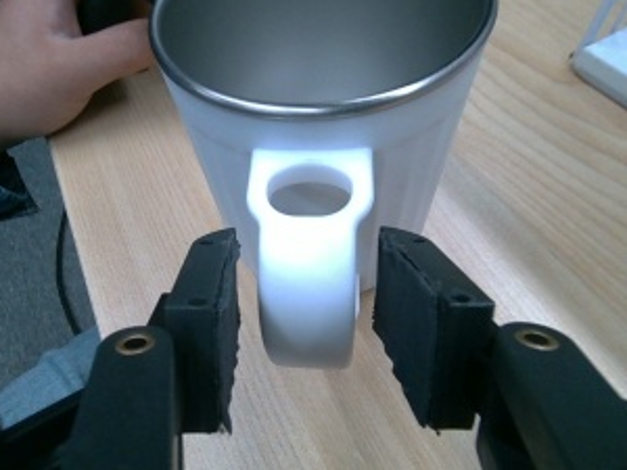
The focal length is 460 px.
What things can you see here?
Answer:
White mug, black gripper fingers, wooden table, a person's hand, grey carpet
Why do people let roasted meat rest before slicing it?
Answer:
So it stays juicy
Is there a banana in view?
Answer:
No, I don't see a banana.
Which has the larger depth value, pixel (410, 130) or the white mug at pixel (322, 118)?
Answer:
pixel (410, 130)
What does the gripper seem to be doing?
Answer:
Lining up to grasp a handle
